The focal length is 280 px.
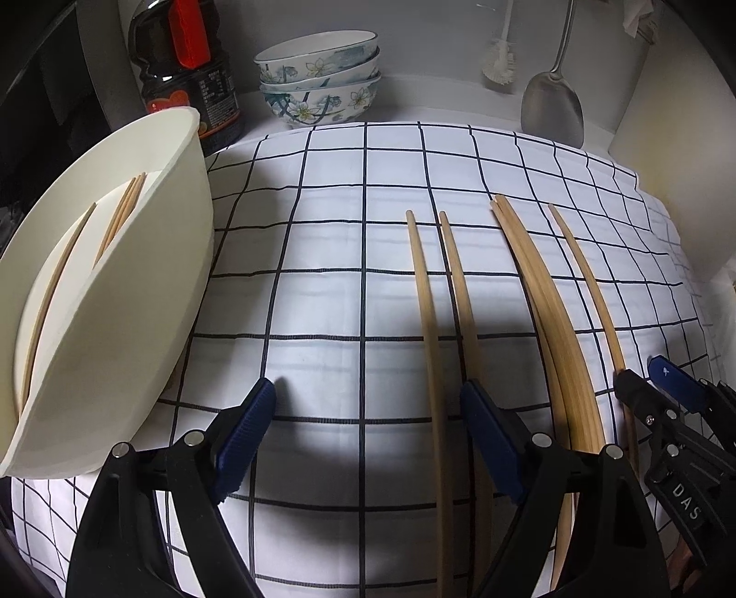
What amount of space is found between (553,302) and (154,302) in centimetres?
19.8

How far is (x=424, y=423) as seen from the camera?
0.115m

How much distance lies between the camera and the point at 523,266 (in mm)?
152

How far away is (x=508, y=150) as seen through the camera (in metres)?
0.206

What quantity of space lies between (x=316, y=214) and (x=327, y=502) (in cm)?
16.4

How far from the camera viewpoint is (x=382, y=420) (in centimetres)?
11.6

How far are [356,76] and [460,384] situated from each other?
245mm

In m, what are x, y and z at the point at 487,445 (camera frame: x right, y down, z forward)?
(0.041, 0.048, 0.084)

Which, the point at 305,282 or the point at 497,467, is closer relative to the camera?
the point at 497,467

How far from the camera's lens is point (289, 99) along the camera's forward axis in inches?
7.43

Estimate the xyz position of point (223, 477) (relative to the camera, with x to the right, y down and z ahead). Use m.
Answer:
(-0.041, 0.048, 0.061)

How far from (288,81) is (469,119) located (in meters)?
0.227

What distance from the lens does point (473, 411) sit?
0.329 feet

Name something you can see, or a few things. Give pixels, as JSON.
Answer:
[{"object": "cream tub", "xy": [115, 295]}]

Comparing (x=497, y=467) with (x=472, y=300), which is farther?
(x=472, y=300)

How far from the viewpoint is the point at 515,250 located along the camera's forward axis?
15.8 centimetres

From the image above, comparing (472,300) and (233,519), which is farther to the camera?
(472,300)

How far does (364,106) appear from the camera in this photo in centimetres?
21.9
